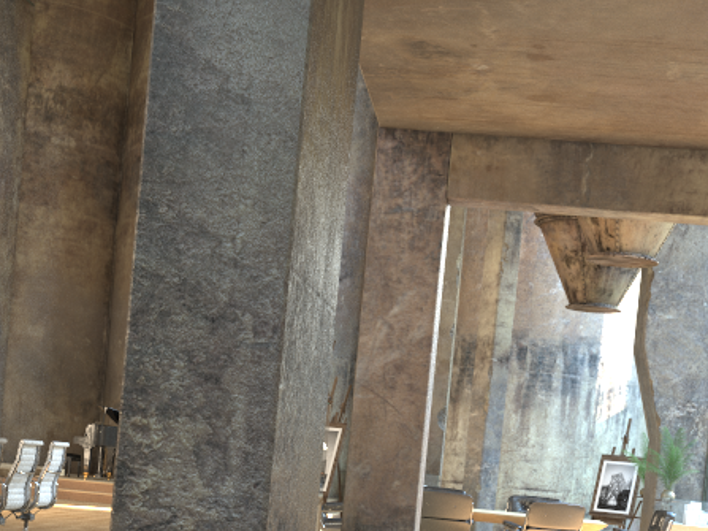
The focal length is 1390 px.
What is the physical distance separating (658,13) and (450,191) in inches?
138

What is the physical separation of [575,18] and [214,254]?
5238mm

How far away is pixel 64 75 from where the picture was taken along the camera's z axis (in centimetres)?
2701

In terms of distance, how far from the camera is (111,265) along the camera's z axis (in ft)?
90.8

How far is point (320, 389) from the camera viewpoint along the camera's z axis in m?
4.77

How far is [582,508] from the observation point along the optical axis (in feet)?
44.1

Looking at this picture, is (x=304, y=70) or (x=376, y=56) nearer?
(x=304, y=70)

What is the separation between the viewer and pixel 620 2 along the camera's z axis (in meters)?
8.35

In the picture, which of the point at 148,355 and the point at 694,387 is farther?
the point at 694,387

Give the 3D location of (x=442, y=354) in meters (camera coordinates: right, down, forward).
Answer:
(1.17, 1.17, 18.50)

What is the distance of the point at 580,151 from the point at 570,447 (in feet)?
45.2

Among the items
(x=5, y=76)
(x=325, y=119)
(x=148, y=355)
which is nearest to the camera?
(x=148, y=355)

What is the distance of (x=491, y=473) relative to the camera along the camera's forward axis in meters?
17.4

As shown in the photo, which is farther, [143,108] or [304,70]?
[143,108]

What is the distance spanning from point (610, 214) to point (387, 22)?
3405 millimetres

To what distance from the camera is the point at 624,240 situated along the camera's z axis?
1590 cm

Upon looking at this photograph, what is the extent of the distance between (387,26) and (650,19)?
1.65 m

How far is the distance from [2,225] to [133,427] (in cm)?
2244

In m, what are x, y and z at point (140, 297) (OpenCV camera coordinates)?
(-0.60, 0.09, 3.96)

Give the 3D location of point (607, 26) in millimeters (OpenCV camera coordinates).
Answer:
(1527, -1406, 8781)

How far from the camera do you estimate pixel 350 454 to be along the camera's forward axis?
37.7ft

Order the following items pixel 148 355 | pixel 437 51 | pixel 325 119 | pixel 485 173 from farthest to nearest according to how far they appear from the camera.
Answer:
pixel 485 173 > pixel 437 51 > pixel 325 119 > pixel 148 355

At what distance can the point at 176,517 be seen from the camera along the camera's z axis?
386cm
